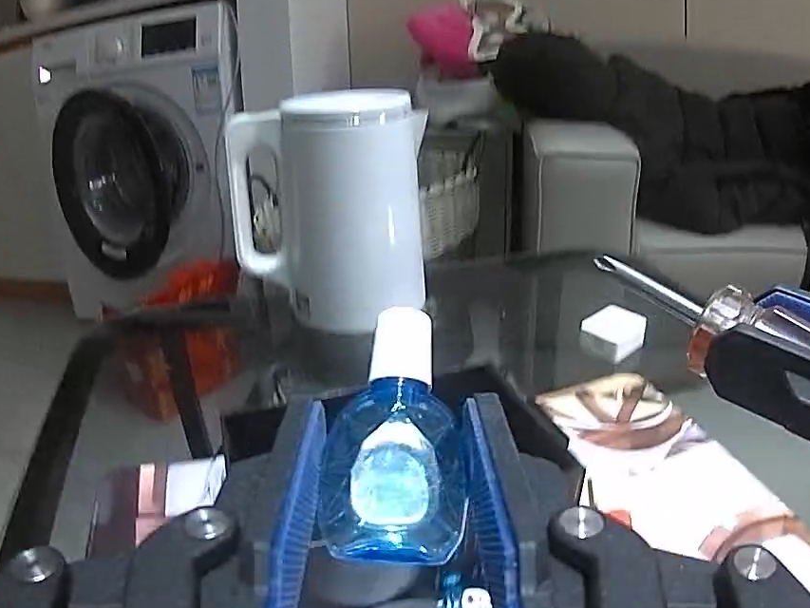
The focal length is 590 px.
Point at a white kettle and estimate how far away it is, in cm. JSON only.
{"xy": [348, 260], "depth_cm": 55.7}
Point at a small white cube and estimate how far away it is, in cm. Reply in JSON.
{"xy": [612, 333], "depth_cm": 49.7}
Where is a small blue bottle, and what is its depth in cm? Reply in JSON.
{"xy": [395, 470], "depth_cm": 10.3}
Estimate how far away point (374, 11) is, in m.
1.640
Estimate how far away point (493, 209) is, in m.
1.402
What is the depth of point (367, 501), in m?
0.101
